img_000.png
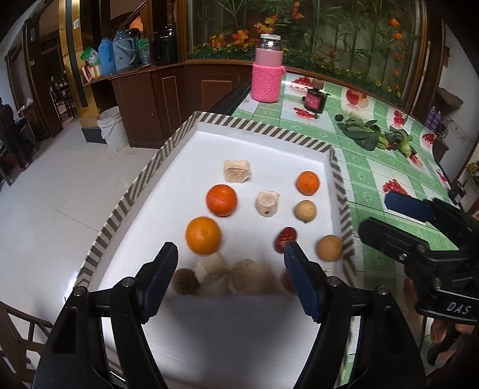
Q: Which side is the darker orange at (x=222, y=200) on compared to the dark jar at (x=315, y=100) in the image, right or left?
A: Left
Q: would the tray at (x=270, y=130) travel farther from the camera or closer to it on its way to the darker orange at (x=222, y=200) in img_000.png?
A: Closer
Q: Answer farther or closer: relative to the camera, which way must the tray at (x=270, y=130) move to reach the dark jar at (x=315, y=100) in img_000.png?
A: Farther
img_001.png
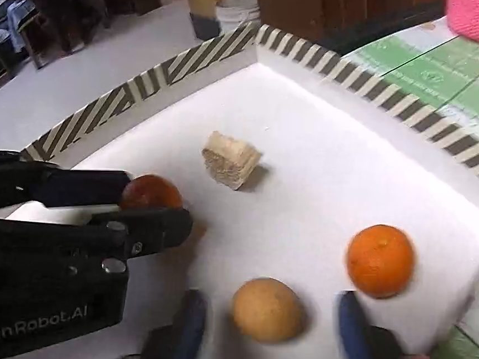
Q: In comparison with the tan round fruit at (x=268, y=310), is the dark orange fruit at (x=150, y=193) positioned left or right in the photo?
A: Left
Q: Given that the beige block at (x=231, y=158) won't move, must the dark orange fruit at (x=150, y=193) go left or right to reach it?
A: Right
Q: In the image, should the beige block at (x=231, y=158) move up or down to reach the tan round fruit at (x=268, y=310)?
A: Down
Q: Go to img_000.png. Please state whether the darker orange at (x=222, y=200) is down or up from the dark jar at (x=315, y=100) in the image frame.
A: Down
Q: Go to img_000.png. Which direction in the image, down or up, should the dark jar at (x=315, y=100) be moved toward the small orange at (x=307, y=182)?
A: Down
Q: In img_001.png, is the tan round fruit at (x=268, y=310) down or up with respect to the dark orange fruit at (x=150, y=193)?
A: Down
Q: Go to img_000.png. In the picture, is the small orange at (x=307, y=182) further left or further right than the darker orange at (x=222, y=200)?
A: Right
